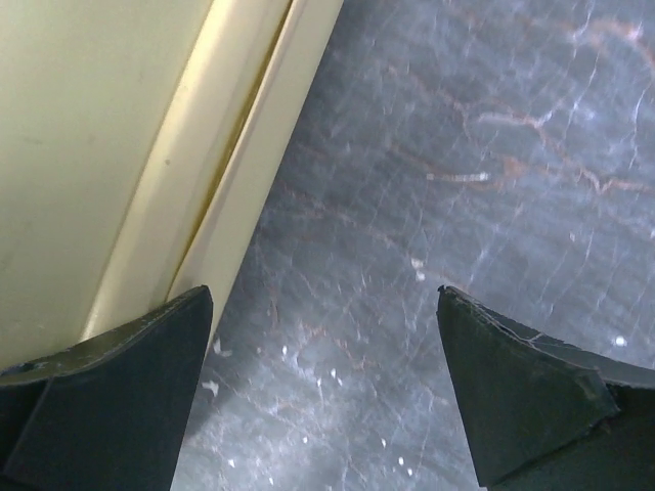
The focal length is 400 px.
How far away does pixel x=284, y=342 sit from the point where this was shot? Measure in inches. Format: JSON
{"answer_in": 9.3}
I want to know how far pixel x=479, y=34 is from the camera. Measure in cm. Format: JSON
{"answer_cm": 22.3}
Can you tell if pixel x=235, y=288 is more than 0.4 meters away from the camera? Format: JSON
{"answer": false}
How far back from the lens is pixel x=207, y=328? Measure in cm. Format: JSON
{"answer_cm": 14.3}
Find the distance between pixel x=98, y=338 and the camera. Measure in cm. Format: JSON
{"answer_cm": 9.5}
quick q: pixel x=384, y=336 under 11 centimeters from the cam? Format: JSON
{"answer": false}
